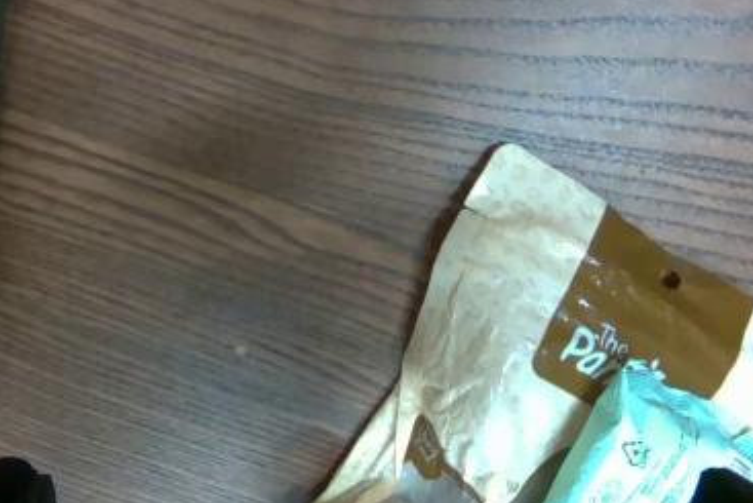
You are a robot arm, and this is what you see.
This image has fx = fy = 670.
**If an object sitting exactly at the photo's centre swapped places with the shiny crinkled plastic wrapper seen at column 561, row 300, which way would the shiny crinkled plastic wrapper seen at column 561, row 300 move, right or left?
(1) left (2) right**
1

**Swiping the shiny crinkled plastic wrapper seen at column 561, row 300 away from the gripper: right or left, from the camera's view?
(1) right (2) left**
1

